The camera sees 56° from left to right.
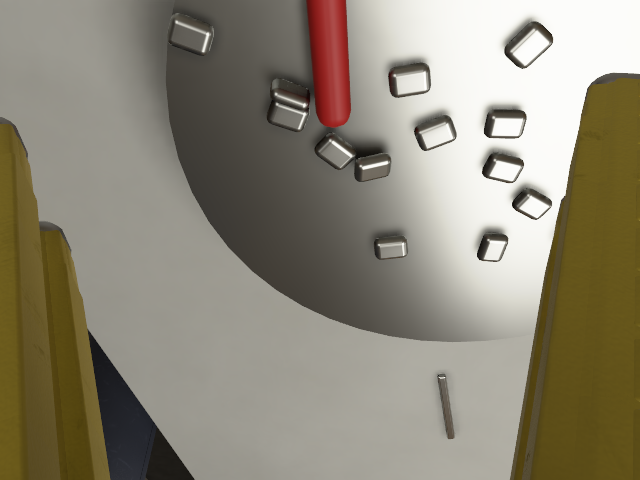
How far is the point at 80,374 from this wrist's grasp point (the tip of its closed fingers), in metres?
0.07

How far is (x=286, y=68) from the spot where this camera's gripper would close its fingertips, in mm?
250

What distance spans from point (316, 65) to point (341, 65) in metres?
0.01

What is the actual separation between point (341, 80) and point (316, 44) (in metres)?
0.03

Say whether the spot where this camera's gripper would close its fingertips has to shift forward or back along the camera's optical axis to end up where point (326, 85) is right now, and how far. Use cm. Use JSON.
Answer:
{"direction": "forward", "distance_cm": 21.0}

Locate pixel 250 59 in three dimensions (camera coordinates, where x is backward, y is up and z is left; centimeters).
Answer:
(-37.4, 11.1, 4.3)

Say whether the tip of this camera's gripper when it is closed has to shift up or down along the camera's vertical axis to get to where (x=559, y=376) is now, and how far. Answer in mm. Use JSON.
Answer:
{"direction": "down", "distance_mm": 32}

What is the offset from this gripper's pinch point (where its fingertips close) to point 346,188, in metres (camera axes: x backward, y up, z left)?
(-0.292, 0.021, -0.023)

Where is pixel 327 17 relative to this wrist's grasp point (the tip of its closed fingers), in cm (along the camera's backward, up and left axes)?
(-18.4, 10.5, -0.8)

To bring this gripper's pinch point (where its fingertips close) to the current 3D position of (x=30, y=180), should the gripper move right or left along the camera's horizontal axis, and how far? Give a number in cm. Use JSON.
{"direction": "left", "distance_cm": 5.9}

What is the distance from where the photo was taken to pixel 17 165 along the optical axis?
120mm

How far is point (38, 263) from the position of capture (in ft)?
0.36

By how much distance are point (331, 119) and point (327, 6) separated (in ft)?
0.22

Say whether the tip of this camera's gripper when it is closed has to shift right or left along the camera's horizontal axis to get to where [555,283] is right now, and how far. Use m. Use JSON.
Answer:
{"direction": "right", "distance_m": 0.038}

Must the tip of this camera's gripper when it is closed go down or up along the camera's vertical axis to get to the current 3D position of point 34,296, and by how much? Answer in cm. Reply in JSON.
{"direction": "down", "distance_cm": 2.5}

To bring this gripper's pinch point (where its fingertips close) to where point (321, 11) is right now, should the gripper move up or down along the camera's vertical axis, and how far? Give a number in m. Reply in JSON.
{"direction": "up", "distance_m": 0.108}

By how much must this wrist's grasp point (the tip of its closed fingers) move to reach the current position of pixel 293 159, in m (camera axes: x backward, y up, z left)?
(-0.276, 0.040, 0.015)

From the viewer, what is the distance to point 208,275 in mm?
577

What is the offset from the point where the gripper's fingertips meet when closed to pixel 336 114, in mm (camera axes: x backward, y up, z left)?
(-222, 60, -14)

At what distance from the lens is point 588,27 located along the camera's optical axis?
1.188 feet
